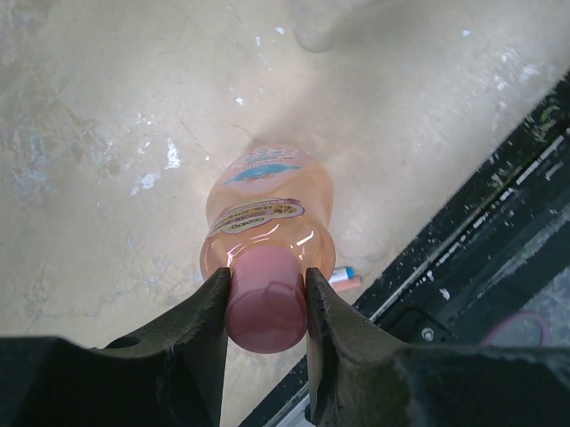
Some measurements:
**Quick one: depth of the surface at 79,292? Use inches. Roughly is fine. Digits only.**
15

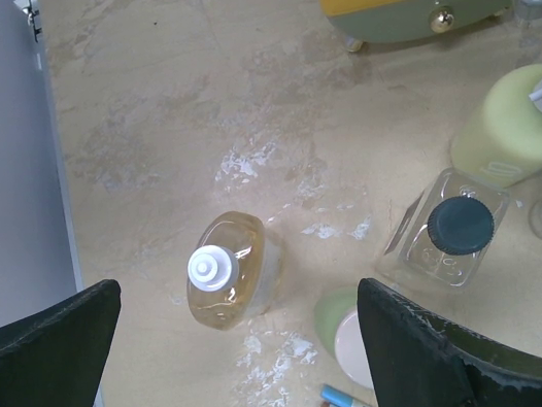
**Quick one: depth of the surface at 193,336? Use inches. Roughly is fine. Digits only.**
17

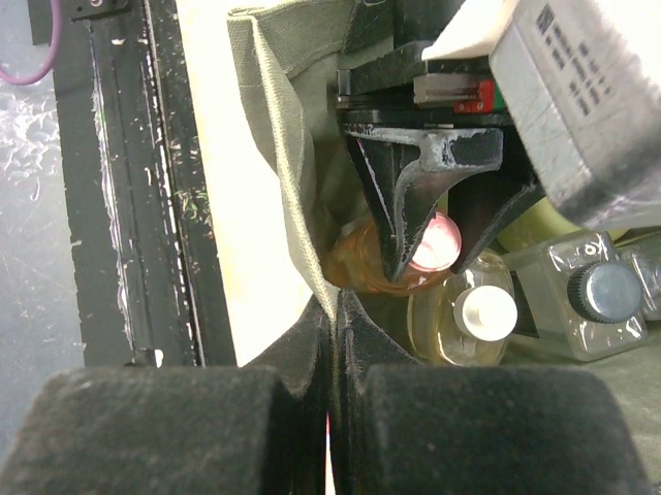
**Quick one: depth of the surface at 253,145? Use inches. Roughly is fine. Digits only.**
17

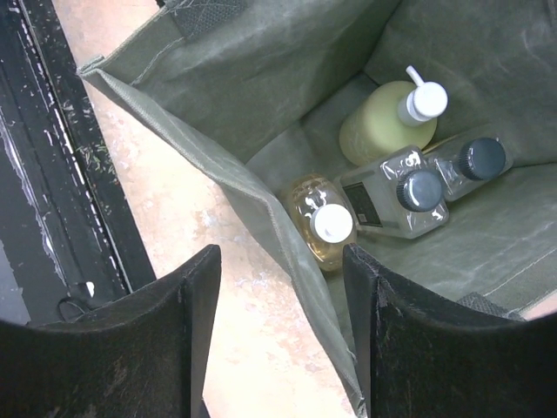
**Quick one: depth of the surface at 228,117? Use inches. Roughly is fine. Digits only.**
12

